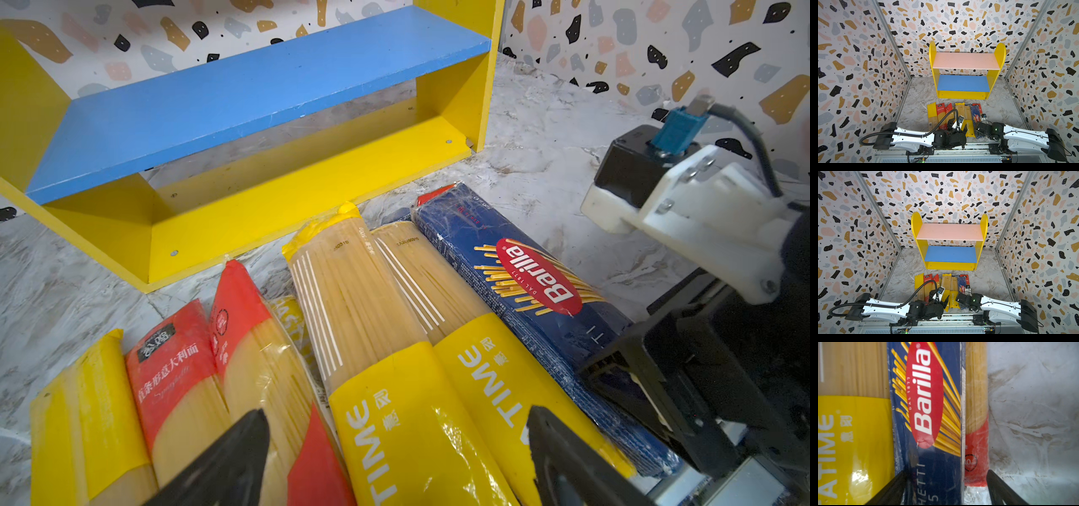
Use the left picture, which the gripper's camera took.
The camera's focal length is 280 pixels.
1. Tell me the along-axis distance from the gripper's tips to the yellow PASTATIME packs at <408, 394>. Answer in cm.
Roughly 6 centimeters.
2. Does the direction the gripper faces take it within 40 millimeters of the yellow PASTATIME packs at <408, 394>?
Nope.
